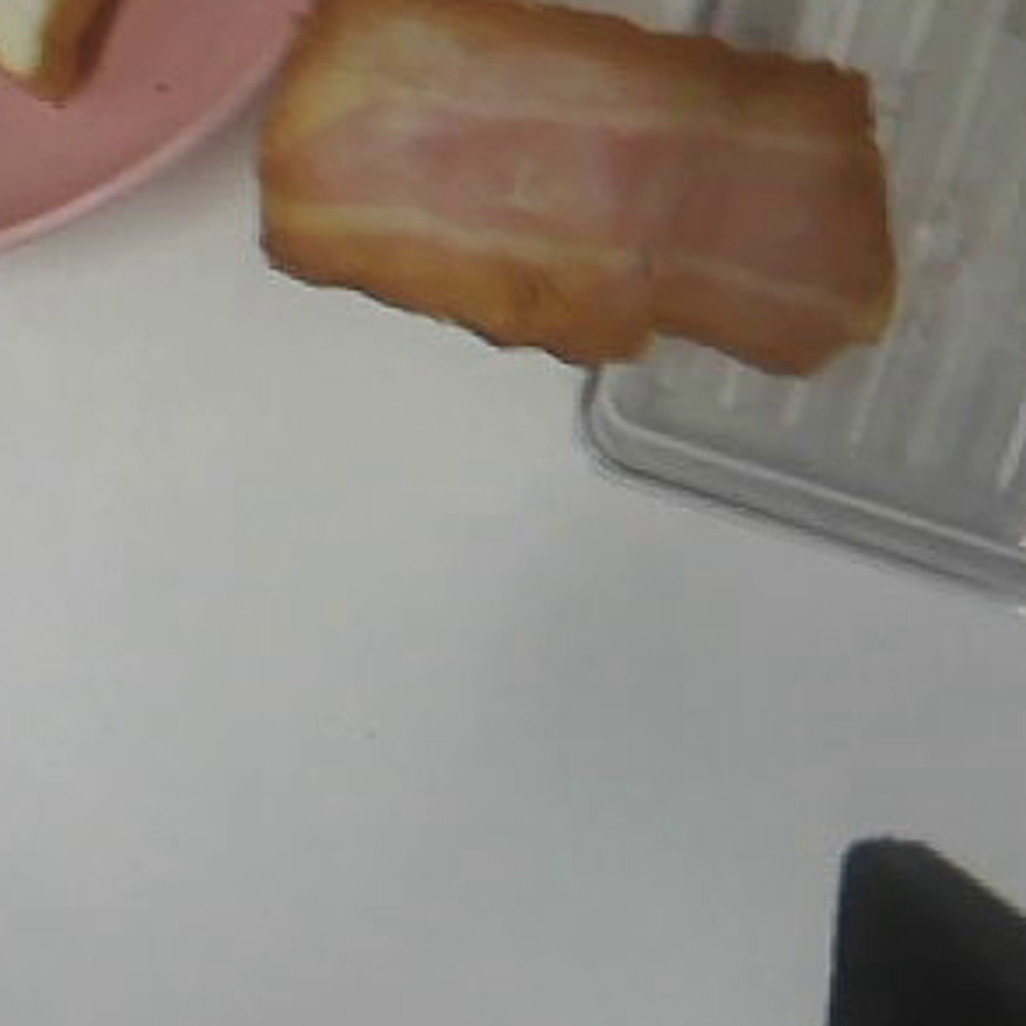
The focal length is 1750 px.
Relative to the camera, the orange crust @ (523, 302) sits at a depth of 24 centimetres.
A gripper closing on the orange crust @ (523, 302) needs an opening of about 4 centimetres.
